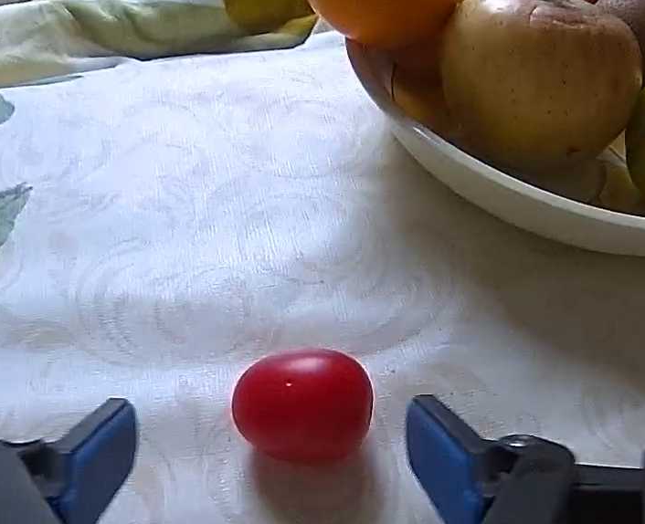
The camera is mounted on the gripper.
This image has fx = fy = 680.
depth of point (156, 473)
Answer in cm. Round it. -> 16
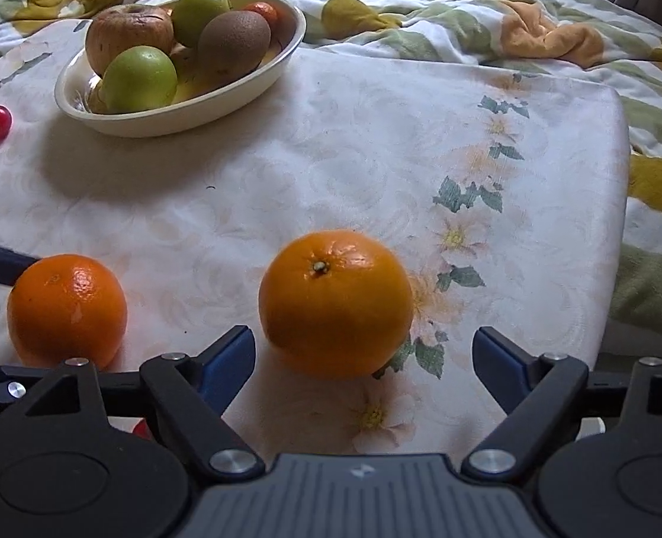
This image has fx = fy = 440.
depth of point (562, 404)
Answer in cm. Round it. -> 7
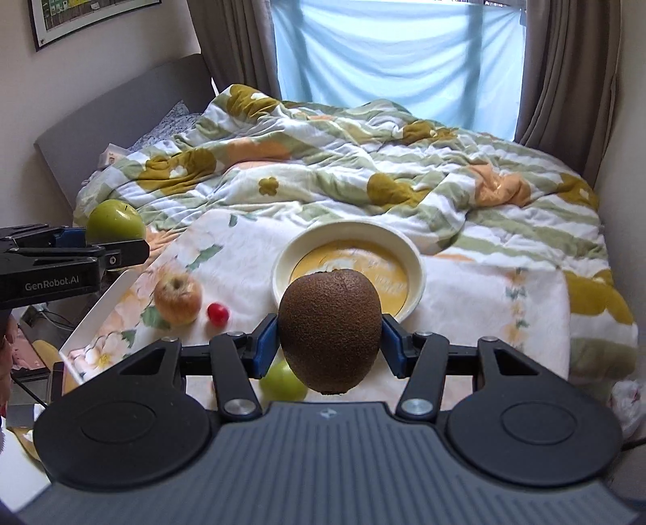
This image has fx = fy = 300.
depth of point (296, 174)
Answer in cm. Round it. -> 86
